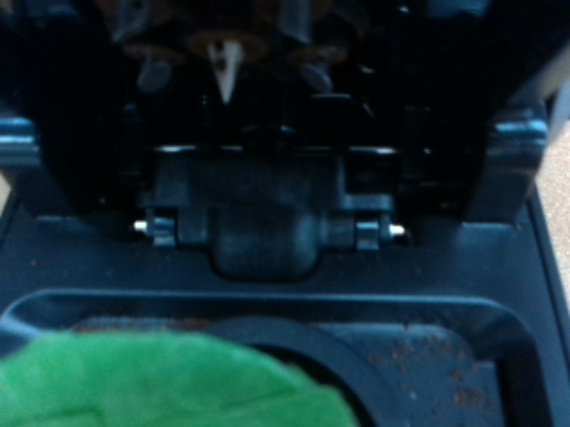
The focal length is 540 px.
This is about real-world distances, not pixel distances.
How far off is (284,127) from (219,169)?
1.20 inches

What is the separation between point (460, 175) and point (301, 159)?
44mm

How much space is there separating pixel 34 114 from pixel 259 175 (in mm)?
45

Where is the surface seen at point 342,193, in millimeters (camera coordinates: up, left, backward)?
(3, -8, -89)

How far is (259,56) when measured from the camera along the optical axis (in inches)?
2.86

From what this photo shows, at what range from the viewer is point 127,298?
0.368 feet

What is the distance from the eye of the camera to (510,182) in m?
0.107

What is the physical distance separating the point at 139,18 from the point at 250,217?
55 millimetres

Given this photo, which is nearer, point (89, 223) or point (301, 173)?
point (301, 173)

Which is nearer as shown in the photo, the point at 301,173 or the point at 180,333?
the point at 301,173

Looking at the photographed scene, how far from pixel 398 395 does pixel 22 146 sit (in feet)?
0.284

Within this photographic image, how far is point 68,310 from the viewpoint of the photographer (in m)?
0.116

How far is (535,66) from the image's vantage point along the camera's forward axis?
75mm

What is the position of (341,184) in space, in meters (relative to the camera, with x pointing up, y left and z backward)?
(0.005, -0.008, -0.089)

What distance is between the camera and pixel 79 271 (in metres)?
0.114

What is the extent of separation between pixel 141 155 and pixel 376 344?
0.068 m

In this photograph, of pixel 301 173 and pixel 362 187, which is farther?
pixel 362 187

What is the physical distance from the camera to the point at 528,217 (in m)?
0.117

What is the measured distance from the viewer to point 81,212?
0.397ft

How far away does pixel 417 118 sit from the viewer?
0.408 feet

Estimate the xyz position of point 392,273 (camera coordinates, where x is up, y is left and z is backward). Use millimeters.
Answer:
(-12, -20, -112)
